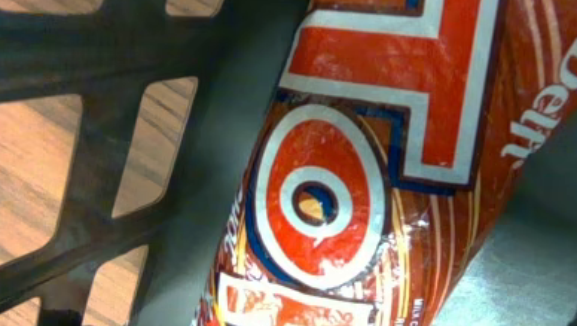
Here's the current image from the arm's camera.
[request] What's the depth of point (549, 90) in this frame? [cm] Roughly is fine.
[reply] 6 cm
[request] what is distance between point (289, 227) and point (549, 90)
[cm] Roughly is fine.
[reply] 5 cm
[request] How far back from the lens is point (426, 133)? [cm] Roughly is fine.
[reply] 7 cm
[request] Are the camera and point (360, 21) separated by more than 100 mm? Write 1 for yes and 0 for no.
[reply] 0
